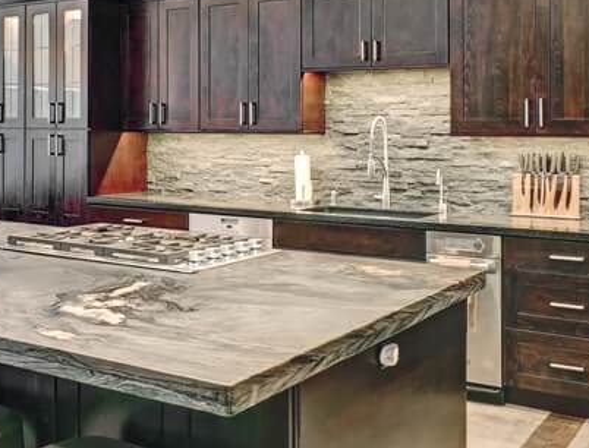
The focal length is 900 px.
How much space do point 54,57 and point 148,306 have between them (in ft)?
13.7

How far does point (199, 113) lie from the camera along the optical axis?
5.65 meters

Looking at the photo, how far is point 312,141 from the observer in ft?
18.5

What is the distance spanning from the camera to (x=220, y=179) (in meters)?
6.01

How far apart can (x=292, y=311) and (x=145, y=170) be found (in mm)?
4427

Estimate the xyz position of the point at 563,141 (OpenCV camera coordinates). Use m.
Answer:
(1.38, -0.43, 4.94)

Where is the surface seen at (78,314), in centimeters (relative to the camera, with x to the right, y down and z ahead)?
(-47, 20, 192)

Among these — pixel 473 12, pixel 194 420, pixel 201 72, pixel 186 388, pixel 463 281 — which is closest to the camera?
pixel 186 388

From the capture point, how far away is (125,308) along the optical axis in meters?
2.01

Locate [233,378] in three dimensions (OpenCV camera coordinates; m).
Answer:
(-0.10, 0.25, 1.47)

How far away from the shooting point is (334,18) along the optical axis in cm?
515

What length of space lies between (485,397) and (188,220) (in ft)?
6.35

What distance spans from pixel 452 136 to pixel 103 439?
3.61m

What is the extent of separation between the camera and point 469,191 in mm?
5185

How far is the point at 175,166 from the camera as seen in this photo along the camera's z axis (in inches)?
244

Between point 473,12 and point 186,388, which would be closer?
point 186,388

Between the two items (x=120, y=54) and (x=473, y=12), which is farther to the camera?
(x=120, y=54)

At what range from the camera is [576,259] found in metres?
4.31

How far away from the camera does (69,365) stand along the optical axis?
1594mm

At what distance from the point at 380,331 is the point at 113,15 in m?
4.46

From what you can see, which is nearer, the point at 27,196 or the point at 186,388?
the point at 186,388

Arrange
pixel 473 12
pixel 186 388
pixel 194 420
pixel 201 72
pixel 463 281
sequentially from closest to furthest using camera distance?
pixel 186 388 < pixel 194 420 < pixel 463 281 < pixel 473 12 < pixel 201 72

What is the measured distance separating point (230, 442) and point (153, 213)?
3.64 m
